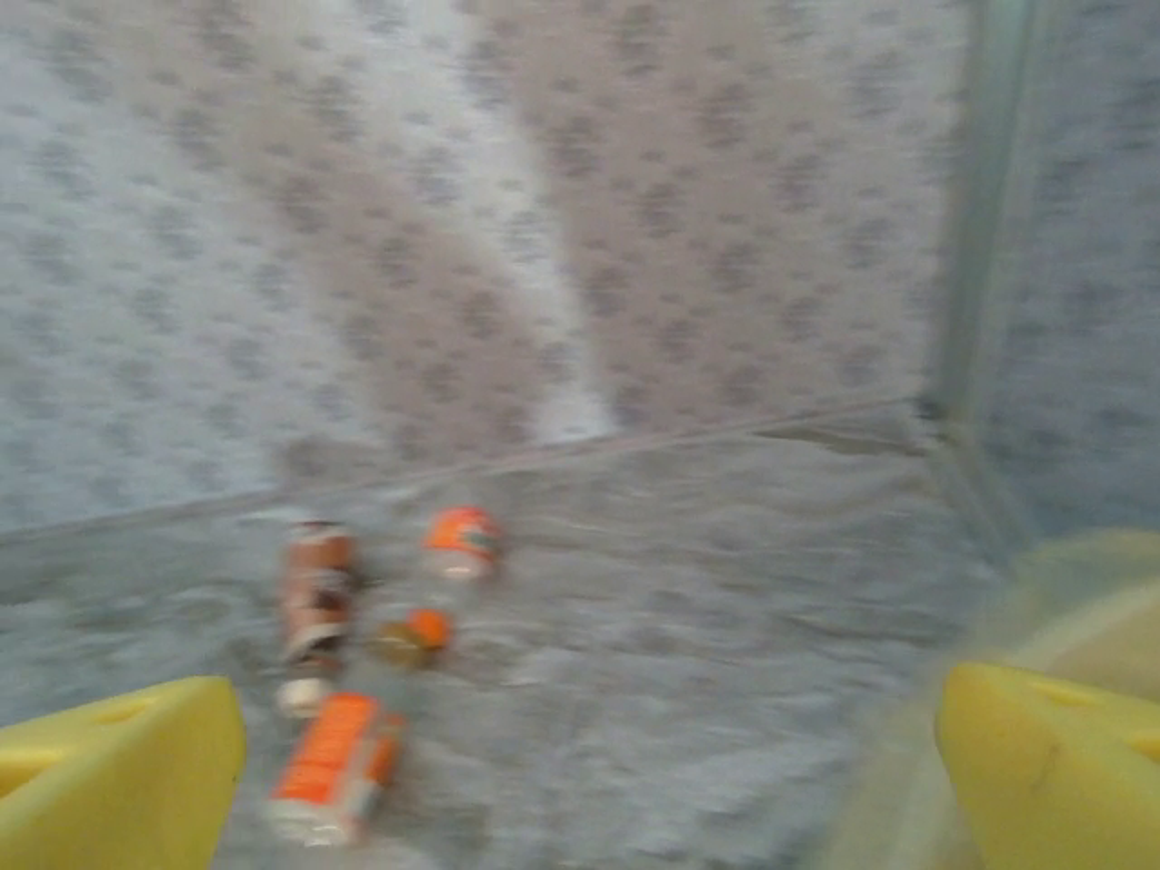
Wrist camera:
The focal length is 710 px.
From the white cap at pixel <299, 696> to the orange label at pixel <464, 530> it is 17.7 centimetres.
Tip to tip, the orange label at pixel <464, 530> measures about 6.0 centimetres.
